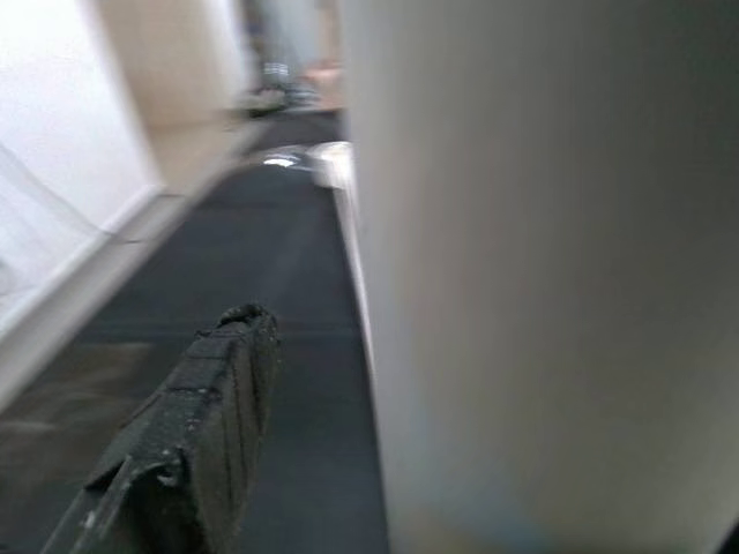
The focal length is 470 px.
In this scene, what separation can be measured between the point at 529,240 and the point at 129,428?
59 mm

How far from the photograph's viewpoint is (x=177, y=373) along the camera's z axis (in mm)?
74

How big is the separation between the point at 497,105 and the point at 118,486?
0.06 metres

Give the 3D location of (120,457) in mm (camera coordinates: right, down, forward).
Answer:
(-32, 24, 60)

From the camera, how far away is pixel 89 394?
293mm

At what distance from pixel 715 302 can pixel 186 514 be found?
0.214 ft

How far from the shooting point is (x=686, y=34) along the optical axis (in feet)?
0.11

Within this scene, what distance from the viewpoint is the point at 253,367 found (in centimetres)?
8.2

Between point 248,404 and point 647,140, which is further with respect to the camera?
point 248,404

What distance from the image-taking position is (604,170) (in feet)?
0.12

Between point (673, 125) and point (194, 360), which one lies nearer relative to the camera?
point (673, 125)

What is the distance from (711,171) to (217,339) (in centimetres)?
7.5

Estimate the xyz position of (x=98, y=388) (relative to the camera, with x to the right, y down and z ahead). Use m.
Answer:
(-0.174, 0.074, 0.297)

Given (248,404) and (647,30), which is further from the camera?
(248,404)

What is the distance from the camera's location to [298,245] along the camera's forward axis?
0.43 m

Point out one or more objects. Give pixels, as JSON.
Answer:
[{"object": "leg", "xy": [543, 278]}]

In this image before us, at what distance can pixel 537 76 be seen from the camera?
3.7cm

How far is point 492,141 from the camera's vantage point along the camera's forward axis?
4.0 cm
